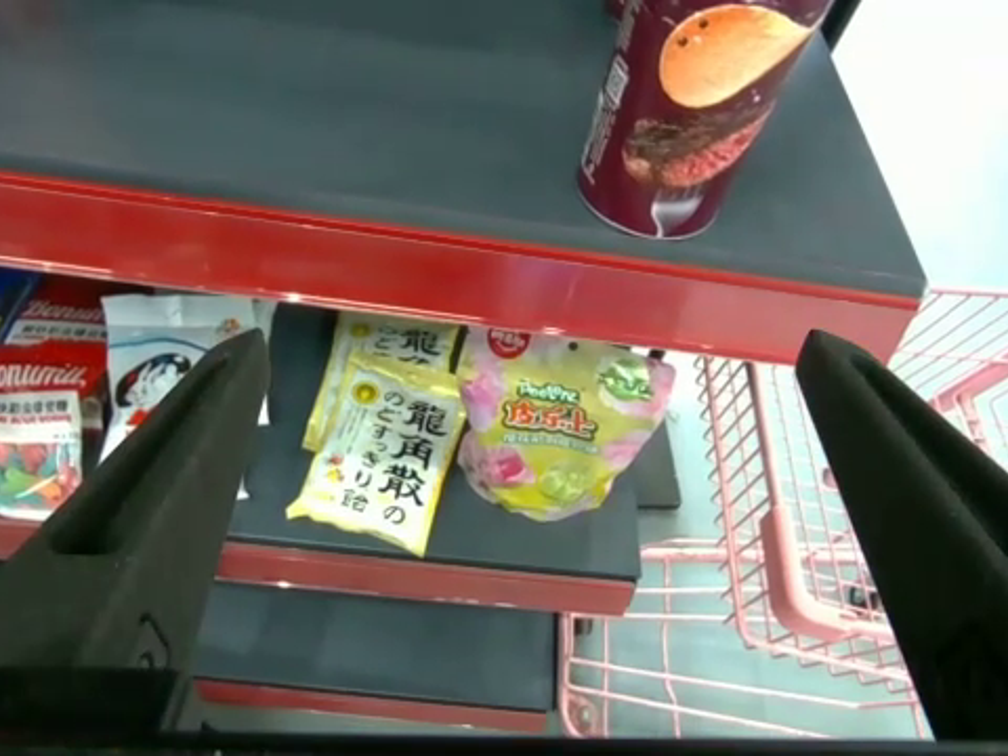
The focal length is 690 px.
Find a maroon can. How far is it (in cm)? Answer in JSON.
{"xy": [704, 51], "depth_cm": 23.3}
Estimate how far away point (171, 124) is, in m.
0.307
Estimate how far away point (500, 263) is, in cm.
29.8
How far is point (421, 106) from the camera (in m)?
0.338
